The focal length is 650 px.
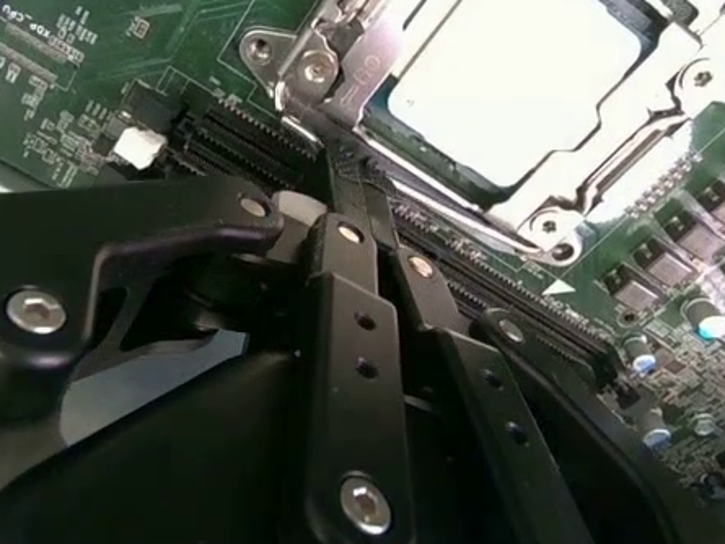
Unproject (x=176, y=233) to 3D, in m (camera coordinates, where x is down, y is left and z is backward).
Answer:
(-0.006, 0.027, -0.092)

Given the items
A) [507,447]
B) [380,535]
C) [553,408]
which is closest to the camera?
[380,535]

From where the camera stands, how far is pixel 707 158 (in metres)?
0.161

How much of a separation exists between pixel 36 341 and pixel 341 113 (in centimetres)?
9.6

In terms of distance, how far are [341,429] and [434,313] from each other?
45mm

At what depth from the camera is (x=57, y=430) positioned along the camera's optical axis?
0.225 ft

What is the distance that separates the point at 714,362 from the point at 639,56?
0.104 m

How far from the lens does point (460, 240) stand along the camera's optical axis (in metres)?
0.173

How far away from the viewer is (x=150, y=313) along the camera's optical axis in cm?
10.4

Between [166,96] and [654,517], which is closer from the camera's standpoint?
[654,517]

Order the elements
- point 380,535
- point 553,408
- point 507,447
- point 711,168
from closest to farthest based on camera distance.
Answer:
point 380,535 → point 507,447 → point 553,408 → point 711,168

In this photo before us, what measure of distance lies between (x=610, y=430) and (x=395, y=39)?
8.5cm

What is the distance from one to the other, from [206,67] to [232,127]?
0.015 metres

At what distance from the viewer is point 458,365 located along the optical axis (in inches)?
3.79

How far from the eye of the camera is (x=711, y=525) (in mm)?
95

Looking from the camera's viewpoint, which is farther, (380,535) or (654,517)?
(654,517)

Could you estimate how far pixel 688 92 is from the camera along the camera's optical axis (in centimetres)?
14.4

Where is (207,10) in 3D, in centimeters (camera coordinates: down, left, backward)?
(-5.8, 3.4, -13.6)

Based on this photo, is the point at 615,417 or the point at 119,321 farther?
the point at 615,417

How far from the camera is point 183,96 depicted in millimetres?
146

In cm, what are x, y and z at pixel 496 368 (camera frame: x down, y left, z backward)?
(1.4, -2.0, -10.0)

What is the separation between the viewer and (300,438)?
2.77 inches

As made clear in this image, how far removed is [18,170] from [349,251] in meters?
0.100
